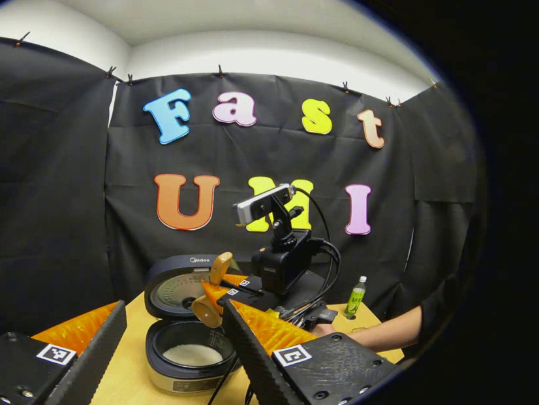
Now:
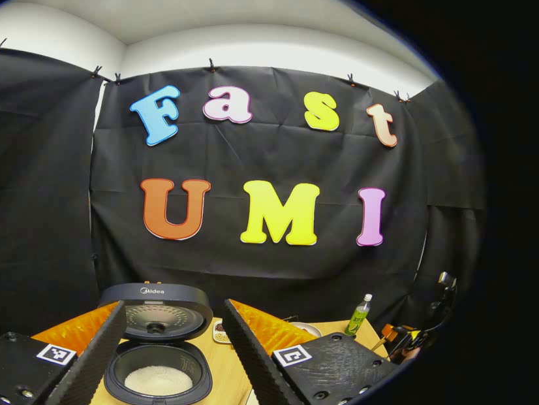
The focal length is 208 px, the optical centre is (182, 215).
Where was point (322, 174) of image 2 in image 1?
[316, 172]
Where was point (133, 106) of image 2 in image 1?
[146, 107]
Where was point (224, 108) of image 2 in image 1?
[232, 111]
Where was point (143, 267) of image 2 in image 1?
[156, 256]
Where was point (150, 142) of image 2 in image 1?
[163, 140]
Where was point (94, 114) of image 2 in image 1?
[108, 113]
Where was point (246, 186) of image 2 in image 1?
[251, 181]
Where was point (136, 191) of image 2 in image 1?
[149, 185]
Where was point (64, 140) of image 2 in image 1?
[81, 135]
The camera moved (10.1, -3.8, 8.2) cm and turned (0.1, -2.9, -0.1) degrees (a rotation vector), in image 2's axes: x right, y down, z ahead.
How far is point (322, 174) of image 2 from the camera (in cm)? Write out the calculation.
Match in image 1: (316, 172)
Lens distortion: too large to triangulate
Depth ≈ 72.6 cm
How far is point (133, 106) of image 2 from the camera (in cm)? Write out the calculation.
Match in image 1: (146, 107)
Lens distortion: too large to triangulate
Depth ≈ 89.2 cm
